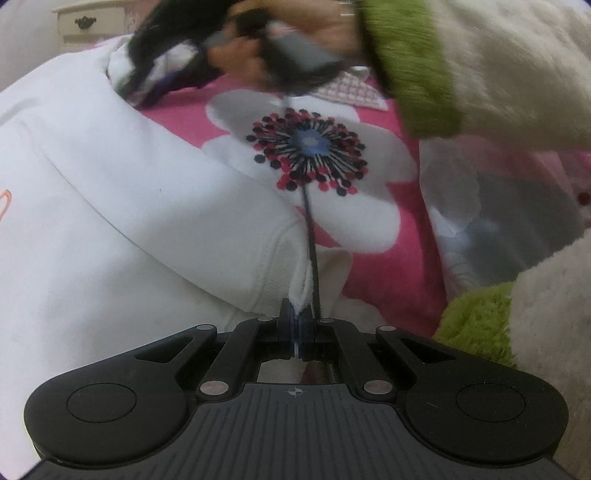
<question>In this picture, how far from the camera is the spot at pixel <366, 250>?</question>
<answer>It's about 22.8 cm away.</answer>
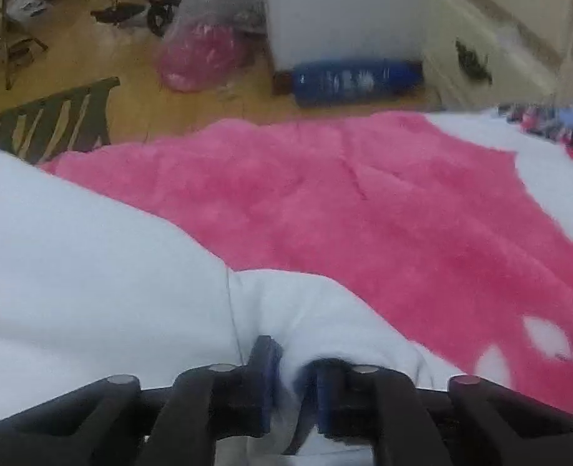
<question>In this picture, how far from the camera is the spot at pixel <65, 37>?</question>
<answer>It's about 177.7 cm away.</answer>
